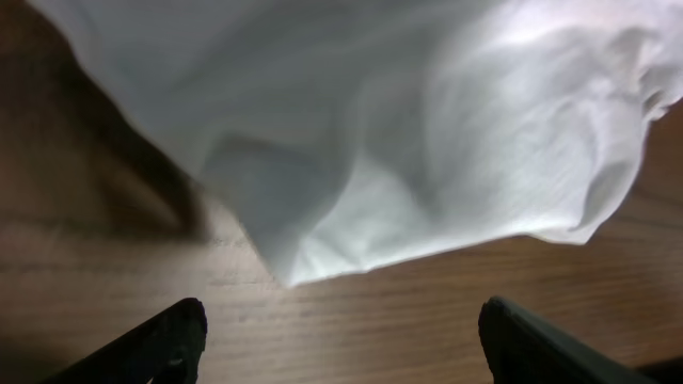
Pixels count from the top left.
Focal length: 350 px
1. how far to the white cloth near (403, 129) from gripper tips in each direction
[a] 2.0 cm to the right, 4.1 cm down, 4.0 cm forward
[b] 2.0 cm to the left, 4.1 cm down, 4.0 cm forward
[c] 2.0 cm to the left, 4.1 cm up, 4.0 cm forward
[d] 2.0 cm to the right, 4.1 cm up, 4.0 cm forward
[d]
